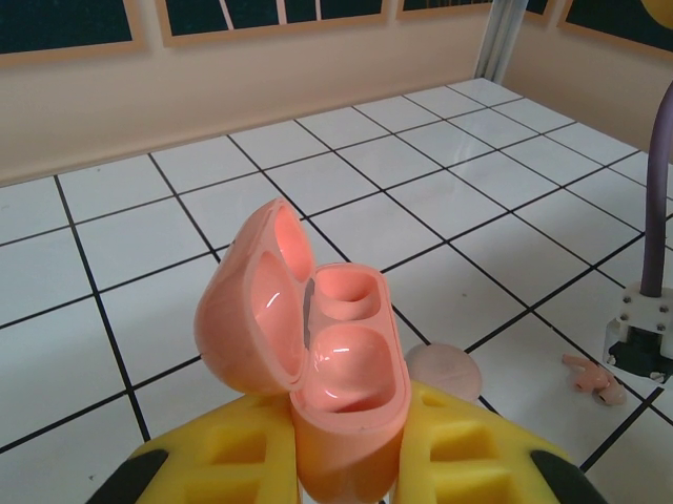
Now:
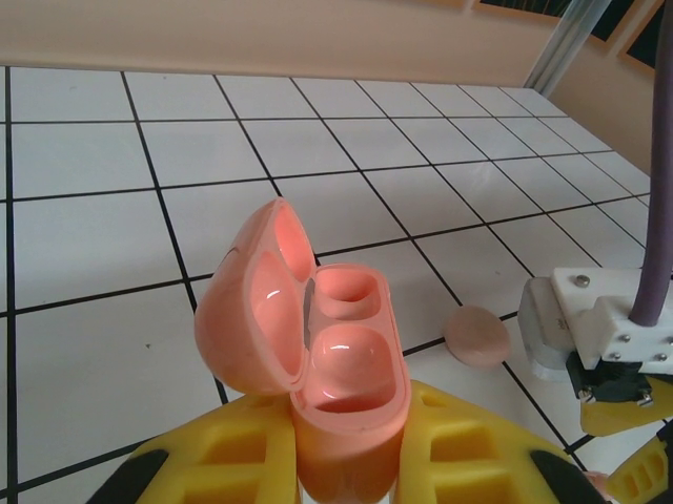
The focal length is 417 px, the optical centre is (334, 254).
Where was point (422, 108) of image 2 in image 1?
[367, 130]
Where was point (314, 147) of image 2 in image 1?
[257, 204]
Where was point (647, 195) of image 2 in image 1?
[618, 162]
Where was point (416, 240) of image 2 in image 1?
hidden
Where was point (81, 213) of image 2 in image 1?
[18, 342]
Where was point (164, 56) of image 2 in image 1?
[97, 146]
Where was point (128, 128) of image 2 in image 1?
[64, 235]
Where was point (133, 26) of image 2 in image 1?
[58, 128]
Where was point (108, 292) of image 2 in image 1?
[49, 425]
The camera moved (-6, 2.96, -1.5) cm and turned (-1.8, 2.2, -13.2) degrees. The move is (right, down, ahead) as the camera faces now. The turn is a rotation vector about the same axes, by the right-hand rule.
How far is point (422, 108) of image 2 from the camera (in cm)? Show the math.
In image 1: (367, 130)
Lens distortion: small
With the camera's turn undone = (367, 130) rotated by (1.8, -2.2, 13.2) degrees = (380, 125)
Disparity in x = 380 - 422 = -42 px
Pixels from centre = 380 - 334 = 46 px
Depth = (focal length · move right - pixels from centre · move ahead) / disparity = (417 · (-6) - 46 · (-1.5)) / (-42) = (-2502 - (-69)) / (-42) = -2433 / (-42) = 57.9 cm
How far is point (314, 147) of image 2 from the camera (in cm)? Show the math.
In image 1: (257, 204)
Lens distortion: small
With the camera's turn undone = (257, 204) rotated by (1.8, -2.2, 13.2) degrees = (255, 172)
Disparity in x = 255 - 314 = -59 px
Pixels from centre = 255 - 334 = -79 px
Depth = (focal length · move right - pixels from centre · move ahead) / disparity = (417 · (-6) - (-79) · (-1.5)) / (-59) = (-2502 - 118.5) / (-59) = -2620.5 / (-59) = 44.4 cm
